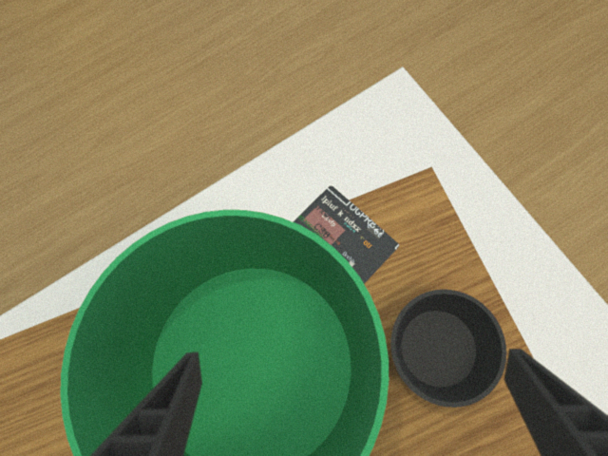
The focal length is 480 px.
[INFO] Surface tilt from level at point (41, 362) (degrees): 0°
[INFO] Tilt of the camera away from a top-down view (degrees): 16°
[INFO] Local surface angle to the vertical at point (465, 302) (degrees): 16°
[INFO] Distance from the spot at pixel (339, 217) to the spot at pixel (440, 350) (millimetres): 145 millimetres
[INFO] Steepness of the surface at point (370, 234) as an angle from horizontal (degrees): 0°
